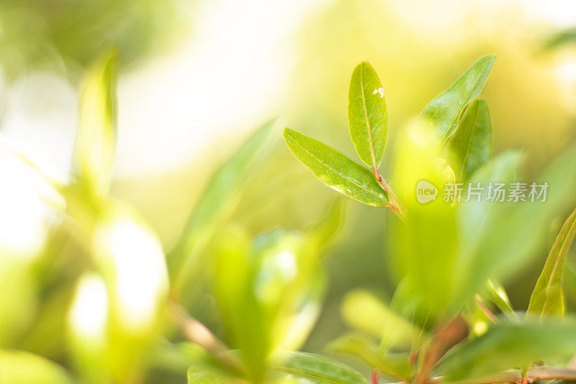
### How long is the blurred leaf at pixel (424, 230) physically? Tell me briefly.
Around 3.8 centimetres, longest side.

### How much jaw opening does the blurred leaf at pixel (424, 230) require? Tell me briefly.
Somewhere near 1.4 centimetres.

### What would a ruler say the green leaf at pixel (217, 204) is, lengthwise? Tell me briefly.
Approximately 5.9 centimetres.

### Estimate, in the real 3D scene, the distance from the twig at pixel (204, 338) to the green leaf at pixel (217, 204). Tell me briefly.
Roughly 4.4 centimetres in a straight line.

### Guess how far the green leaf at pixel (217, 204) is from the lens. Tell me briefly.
It's roughly 20.4 centimetres from the lens.

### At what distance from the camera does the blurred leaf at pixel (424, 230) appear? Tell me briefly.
It's roughly 12.8 centimetres from the lens.

